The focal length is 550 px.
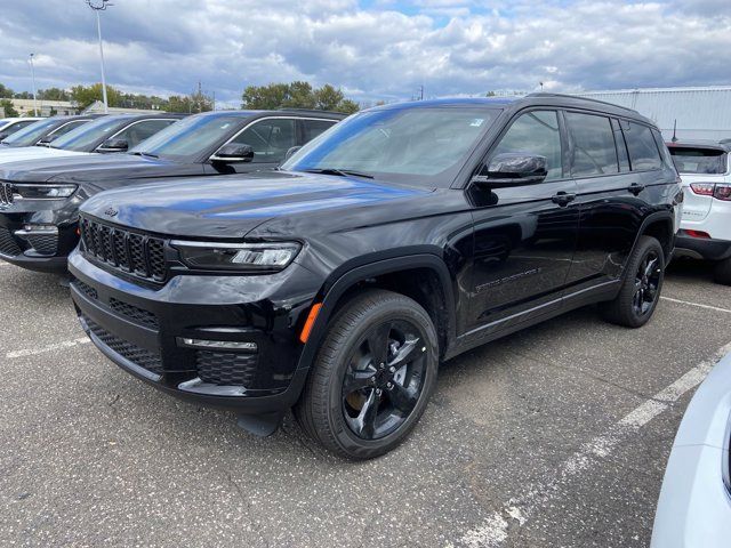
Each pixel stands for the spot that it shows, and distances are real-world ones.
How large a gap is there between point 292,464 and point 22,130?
40.5ft

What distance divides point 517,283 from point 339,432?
57.0 inches

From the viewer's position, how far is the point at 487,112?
10.9 ft

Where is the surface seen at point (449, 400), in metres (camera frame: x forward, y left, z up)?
(3.33, -0.51, -0.76)

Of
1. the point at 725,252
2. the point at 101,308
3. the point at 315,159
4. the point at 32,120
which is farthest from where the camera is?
the point at 32,120

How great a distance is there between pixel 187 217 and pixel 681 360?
3665 mm

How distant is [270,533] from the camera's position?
219 cm

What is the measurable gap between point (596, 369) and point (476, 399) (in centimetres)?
107

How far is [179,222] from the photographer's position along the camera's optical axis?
2256mm

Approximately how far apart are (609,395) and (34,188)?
467 cm

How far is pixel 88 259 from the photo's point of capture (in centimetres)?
285

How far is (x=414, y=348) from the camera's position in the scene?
2.74 meters

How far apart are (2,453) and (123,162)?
3.35 m

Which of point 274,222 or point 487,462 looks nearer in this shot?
point 274,222

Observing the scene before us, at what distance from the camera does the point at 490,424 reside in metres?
3.06

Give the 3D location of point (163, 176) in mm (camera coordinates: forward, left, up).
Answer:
(5238, 1915, 928)

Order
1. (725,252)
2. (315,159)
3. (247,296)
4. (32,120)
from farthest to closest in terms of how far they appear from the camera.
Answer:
(32,120) → (725,252) → (315,159) → (247,296)

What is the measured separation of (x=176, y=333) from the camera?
2209mm

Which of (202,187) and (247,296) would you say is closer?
(247,296)

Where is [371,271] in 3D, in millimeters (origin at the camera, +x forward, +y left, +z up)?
(2441, -28, 13)

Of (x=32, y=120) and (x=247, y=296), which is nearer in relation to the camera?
(x=247, y=296)

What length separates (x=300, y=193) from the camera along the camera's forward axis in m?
2.71

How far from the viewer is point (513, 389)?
3.49 metres
